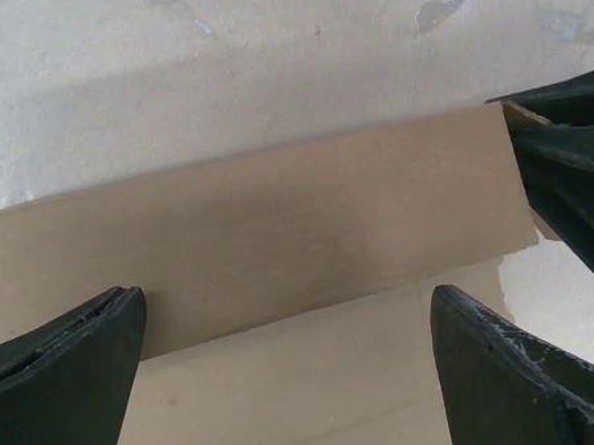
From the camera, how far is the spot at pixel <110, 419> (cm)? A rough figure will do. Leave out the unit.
13

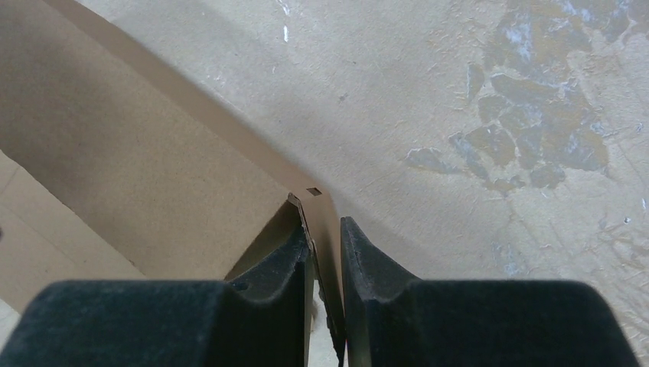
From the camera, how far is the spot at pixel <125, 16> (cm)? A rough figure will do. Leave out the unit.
21

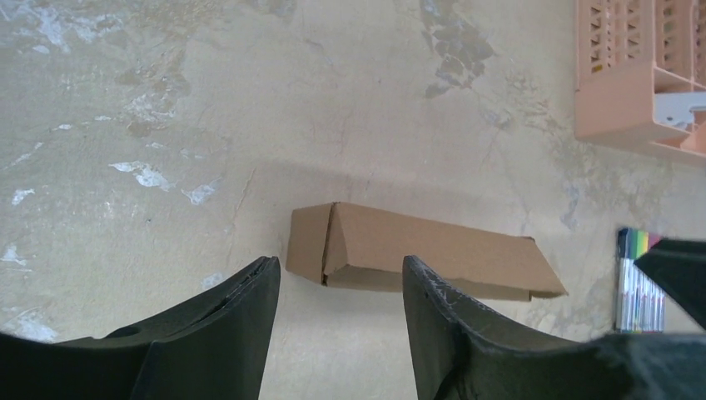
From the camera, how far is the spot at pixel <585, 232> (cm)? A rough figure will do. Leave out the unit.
46

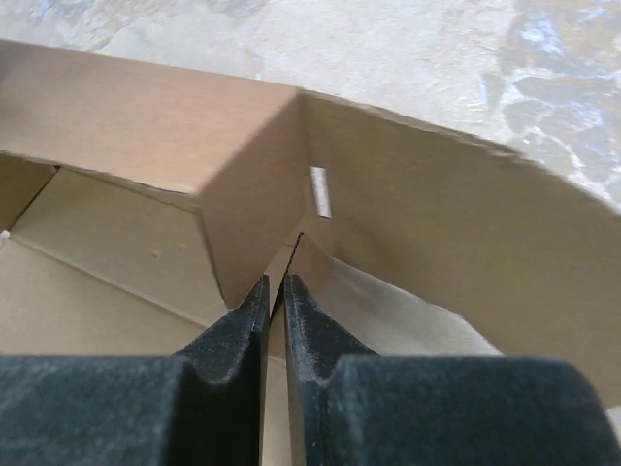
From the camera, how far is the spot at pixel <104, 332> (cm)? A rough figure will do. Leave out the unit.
20

